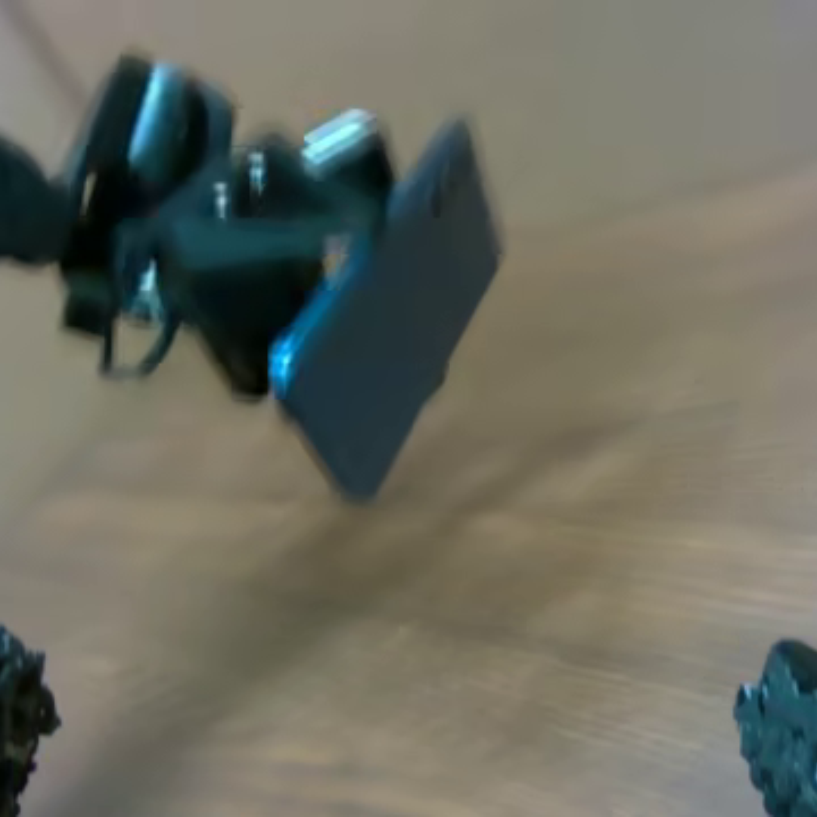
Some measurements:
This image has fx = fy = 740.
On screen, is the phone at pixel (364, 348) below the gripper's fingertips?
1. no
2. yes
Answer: 1
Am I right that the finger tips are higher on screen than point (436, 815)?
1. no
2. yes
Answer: 2
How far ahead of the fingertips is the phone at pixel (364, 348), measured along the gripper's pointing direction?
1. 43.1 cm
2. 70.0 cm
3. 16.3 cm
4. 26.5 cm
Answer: 3
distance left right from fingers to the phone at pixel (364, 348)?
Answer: 1.5 cm left
